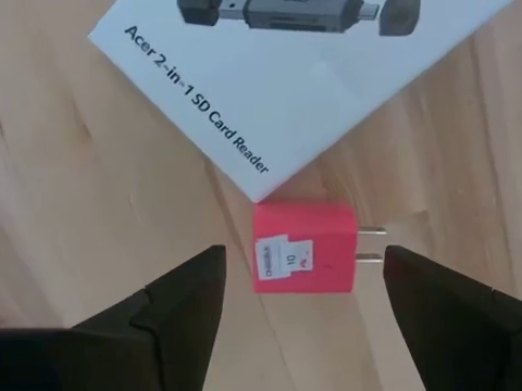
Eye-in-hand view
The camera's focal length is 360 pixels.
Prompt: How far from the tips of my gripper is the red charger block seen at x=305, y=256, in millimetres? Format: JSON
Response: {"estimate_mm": 20}

